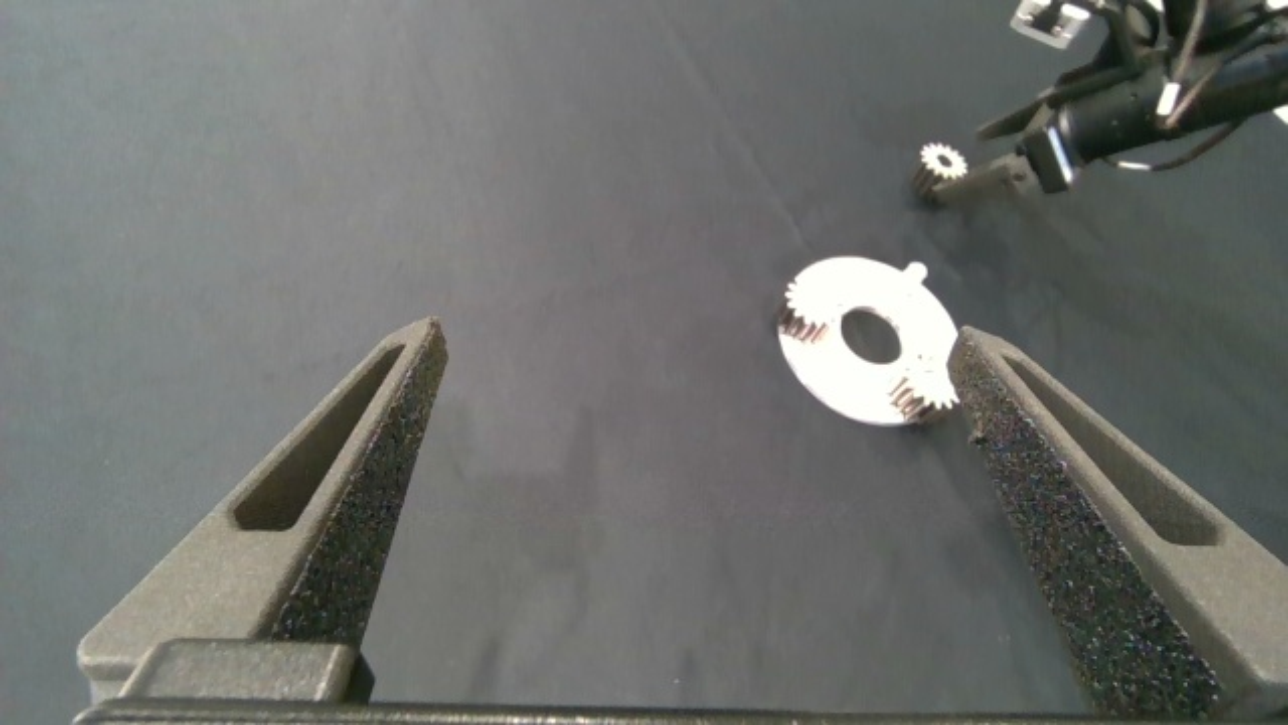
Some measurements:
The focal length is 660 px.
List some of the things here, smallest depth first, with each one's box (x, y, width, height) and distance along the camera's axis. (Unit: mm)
- white gear: [892, 365, 68, 58]; 452 mm
- white gear: [779, 276, 62, 66]; 457 mm
- white gear: [914, 143, 54, 58]; 566 mm

